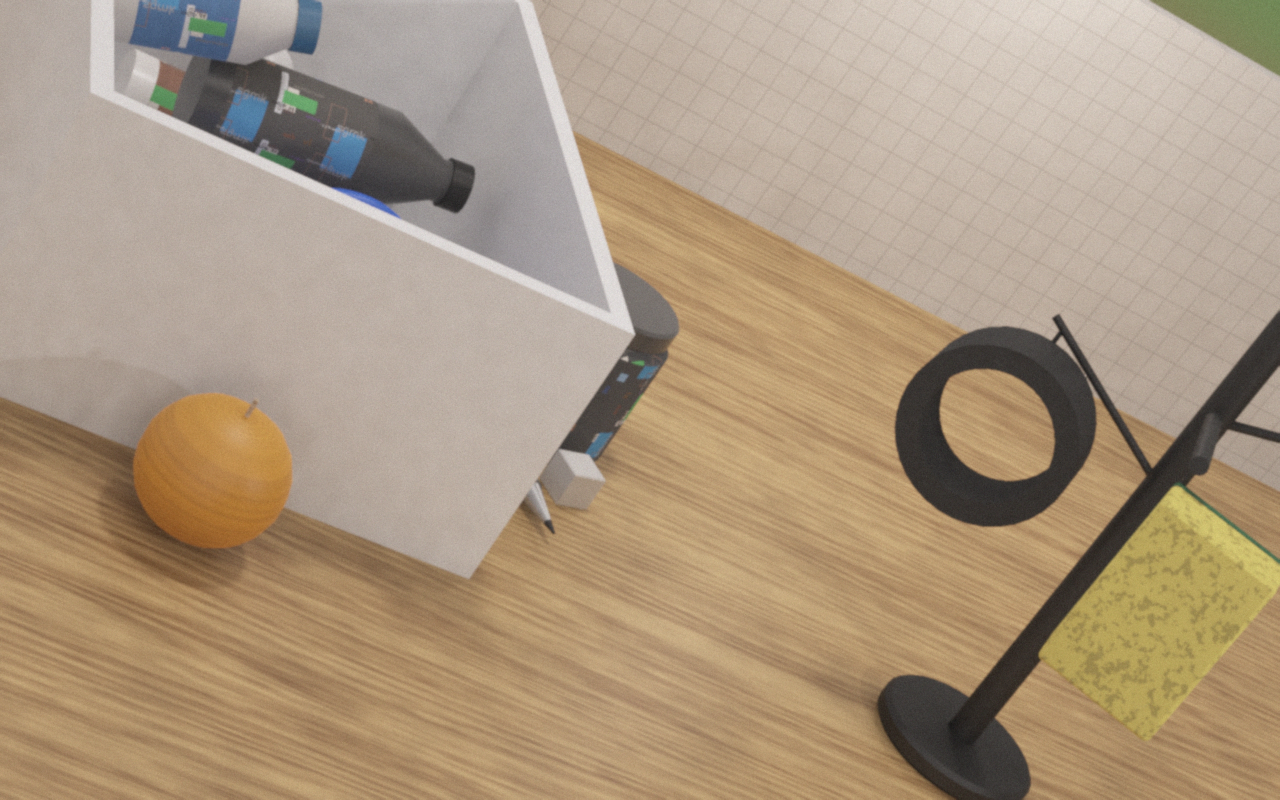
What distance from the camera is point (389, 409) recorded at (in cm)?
135.4

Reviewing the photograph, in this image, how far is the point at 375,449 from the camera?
1366 millimetres

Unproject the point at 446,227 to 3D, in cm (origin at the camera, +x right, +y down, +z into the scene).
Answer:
(-11.8, -10.5, 162.6)

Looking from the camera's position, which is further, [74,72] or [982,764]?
[982,764]

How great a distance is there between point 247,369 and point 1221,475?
3.765 feet

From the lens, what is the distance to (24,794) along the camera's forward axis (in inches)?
42.77

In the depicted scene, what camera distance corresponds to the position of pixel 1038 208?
212.8 cm

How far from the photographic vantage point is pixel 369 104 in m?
1.513

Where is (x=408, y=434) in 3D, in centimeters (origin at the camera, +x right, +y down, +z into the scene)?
(-11.8, 1.8, 136.4)

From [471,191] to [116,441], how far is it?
350mm

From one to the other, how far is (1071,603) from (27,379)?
594 mm

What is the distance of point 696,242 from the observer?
78.89 inches

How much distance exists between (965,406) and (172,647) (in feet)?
3.101

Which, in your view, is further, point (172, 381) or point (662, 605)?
point (662, 605)

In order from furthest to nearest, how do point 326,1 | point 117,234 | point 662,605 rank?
1. point 326,1
2. point 662,605
3. point 117,234

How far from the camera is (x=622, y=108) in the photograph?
80.49 inches

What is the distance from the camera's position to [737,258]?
2.025 meters
